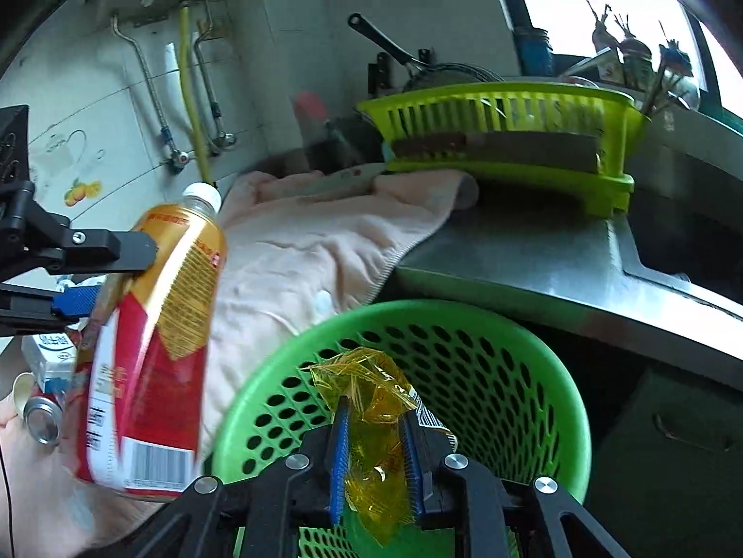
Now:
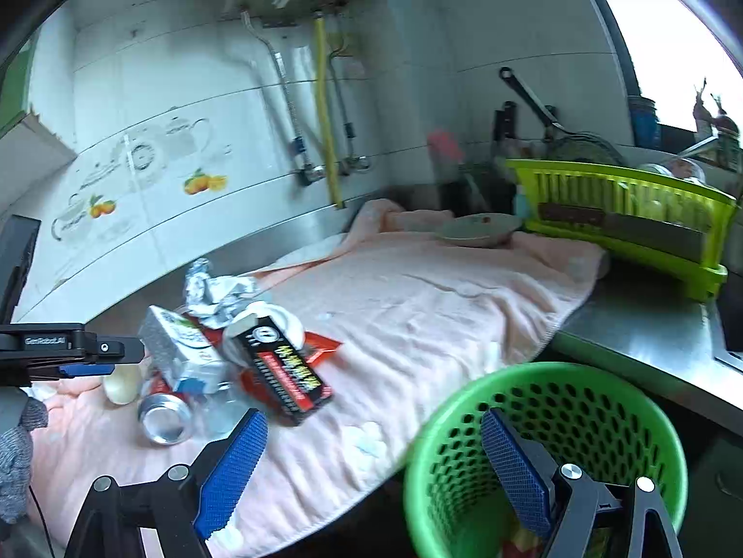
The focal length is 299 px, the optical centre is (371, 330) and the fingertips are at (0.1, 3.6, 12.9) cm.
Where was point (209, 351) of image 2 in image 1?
[69, 351]
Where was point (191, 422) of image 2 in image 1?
[61, 420]
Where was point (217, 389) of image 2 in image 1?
[76, 385]
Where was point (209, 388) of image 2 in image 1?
[69, 386]
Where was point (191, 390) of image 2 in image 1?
[57, 390]
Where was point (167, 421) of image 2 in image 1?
[44, 421]
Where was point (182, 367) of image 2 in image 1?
[44, 369]
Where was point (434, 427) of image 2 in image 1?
[245, 396]
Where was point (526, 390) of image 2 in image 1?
[360, 339]
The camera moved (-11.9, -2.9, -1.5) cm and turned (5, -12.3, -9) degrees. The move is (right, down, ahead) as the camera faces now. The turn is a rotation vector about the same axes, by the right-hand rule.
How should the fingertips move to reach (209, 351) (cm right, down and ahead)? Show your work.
In image 1: (69, 351)
Lens distortion: too large to triangulate
Depth ≈ 29.0 cm
Right of the camera ≈ -17.7 cm
Down from the camera ≈ 2.2 cm
From the fingertips = (right, down, depth) − fingertips = (-17.7, 2.2, 29.0) − (0.1, 3.6, 12.9) = (-17.8, -1.4, 16.1) cm
If I closed now, would that point be between the fingertips? no
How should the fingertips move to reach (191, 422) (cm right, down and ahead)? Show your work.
In image 1: (61, 420)
Lens distortion: too large to triangulate
Depth ≈ 25.4 cm
Right of the camera ≈ -18.4 cm
Down from the camera ≈ 9.3 cm
From the fingertips = (right, down, depth) − fingertips = (-18.4, 9.3, 25.4) − (0.1, 3.6, 12.9) = (-18.5, 5.7, 12.5) cm
If I closed now, would that point be between the fingertips? no
